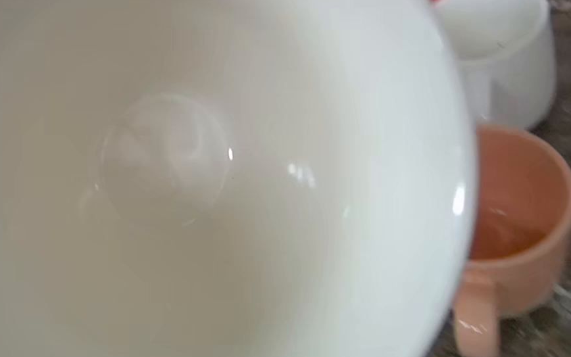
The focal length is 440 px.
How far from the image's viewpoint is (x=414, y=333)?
6.5cm

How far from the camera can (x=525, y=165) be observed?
1.003ft

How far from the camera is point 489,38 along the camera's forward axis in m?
0.390

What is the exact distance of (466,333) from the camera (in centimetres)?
25.7

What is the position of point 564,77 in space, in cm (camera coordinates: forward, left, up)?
(41.8, -21.8, 7.6)

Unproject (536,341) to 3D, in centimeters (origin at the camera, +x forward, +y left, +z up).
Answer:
(32.0, -15.3, -9.8)

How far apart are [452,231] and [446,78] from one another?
0.73 inches

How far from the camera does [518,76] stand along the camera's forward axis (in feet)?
1.156

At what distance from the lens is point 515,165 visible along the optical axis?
0.313 metres

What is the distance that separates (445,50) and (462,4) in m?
0.361

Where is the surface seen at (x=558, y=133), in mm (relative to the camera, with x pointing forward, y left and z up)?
(393, -201, 32)

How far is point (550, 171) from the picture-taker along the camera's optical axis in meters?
0.287

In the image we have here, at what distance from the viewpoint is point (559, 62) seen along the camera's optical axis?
0.428 m

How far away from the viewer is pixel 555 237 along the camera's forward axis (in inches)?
10.25
